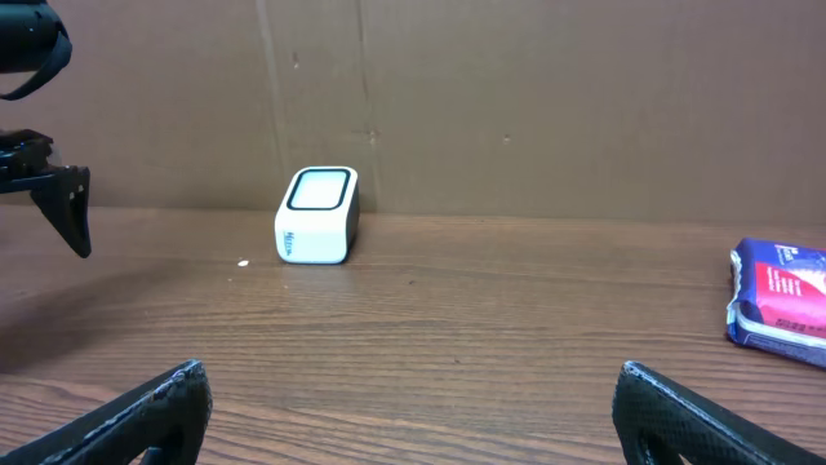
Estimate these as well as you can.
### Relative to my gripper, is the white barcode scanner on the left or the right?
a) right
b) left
b)

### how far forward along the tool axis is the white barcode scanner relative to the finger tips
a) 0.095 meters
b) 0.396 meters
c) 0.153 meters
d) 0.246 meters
b)

